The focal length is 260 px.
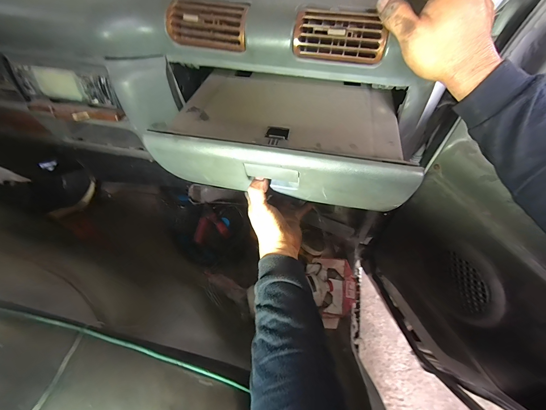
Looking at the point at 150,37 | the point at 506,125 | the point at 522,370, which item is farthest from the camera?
the point at 522,370

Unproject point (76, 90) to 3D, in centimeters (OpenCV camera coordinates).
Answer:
(-30.6, -17.8, 40.1)

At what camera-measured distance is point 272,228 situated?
1.192ft

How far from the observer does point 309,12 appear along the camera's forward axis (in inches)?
12.03

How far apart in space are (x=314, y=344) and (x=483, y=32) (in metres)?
0.362

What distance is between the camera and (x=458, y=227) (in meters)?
0.470

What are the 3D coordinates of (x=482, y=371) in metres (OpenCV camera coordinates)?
(0.416, 0.331, 0.511)

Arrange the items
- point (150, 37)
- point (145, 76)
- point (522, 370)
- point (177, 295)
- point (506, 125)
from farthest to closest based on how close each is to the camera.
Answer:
1. point (177, 295)
2. point (522, 370)
3. point (145, 76)
4. point (150, 37)
5. point (506, 125)

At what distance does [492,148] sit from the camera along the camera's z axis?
268mm

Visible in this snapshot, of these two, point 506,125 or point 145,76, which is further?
point 145,76

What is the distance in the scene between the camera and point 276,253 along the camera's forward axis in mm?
354

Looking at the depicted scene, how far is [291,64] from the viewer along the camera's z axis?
1.102 feet

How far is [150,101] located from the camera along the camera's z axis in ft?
1.328

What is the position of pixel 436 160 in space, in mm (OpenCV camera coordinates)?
(311, -84, 491)

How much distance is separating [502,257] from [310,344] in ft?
1.184

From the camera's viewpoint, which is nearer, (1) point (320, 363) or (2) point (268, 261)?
(1) point (320, 363)

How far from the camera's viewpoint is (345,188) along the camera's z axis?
0.324 metres

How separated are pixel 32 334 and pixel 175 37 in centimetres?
41.5

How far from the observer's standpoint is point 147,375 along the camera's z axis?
28.3cm

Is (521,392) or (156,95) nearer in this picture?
(156,95)

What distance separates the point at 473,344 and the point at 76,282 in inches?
29.87

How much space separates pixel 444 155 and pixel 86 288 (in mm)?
691

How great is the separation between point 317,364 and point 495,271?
363 millimetres
